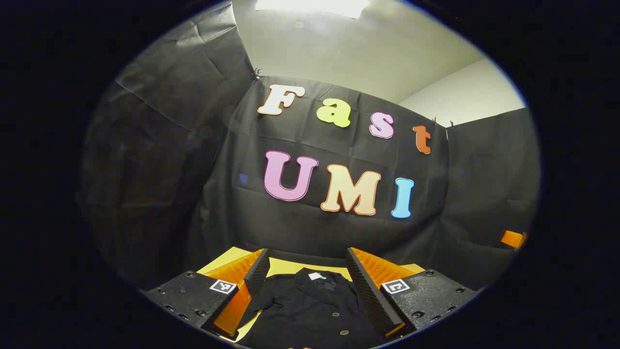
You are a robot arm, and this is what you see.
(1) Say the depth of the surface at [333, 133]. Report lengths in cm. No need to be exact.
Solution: 87
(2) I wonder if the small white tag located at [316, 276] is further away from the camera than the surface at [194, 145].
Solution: no
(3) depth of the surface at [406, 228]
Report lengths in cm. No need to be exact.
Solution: 78
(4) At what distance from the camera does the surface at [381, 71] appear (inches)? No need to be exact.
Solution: 58
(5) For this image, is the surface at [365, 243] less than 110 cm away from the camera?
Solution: yes
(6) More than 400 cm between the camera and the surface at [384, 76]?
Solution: no
